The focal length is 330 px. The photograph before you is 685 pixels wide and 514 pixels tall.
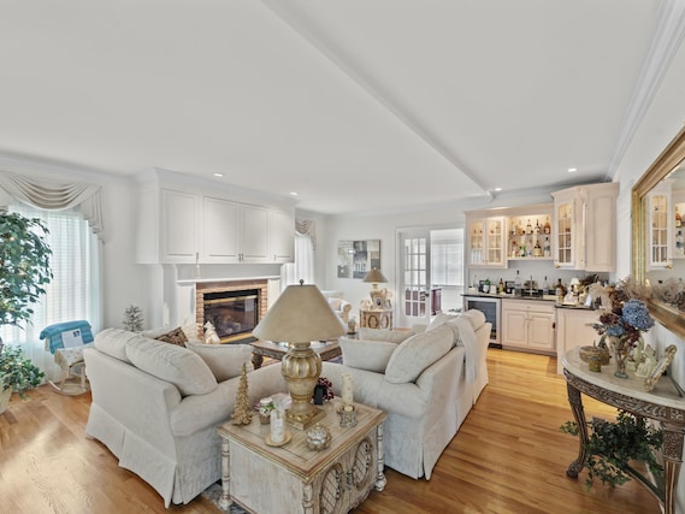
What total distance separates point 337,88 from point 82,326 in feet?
13.6

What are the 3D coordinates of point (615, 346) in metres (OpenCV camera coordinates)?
(1.56, 0.51, 1.86)

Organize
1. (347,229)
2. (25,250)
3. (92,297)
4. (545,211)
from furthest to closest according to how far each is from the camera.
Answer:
(347,229) > (545,211) > (92,297) > (25,250)

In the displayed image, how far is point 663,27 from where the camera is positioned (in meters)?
1.59

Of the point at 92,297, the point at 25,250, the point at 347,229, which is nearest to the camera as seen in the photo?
the point at 25,250

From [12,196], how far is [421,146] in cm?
442

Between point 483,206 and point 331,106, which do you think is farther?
point 483,206

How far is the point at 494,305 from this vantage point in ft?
17.9

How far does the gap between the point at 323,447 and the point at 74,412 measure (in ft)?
9.89

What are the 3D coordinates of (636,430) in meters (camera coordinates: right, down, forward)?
(1.77, 1.04, 1.96)

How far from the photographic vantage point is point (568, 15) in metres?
1.53

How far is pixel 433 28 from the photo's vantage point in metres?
1.62

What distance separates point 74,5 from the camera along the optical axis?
151cm

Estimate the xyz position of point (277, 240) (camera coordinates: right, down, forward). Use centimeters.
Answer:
(-114, -30, 586)

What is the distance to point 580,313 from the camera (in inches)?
163

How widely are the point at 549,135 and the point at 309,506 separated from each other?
3432 mm

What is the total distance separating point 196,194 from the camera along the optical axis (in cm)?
467

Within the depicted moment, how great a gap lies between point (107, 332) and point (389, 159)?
3.10 meters

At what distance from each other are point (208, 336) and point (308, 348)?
2.83 metres

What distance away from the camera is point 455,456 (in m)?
2.47

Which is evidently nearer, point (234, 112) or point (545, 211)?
point (234, 112)

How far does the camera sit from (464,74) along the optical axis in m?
2.03

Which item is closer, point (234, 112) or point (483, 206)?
point (234, 112)
